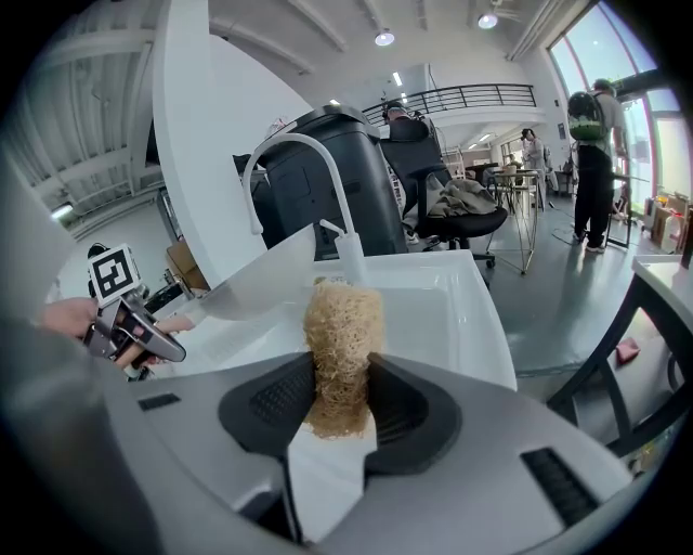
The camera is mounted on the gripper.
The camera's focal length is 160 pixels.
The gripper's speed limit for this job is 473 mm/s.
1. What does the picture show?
A gripper holds a tan, fibrous scrubber over a white sink, with chairs and people in a bright workshop-like room behind.
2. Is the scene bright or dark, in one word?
Bright
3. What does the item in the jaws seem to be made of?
It seems to be made of dried loofah fibre.
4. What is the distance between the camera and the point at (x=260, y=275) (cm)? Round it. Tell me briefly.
Estimated at 22 cm.
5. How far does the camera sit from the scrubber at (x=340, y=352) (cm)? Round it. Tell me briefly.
The camera is 9 cm from the scrubber at (x=340, y=352).
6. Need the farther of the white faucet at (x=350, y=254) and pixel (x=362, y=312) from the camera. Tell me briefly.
The white faucet at (x=350, y=254) lies farther out.
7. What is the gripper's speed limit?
The speed limit is 473 mm/s.
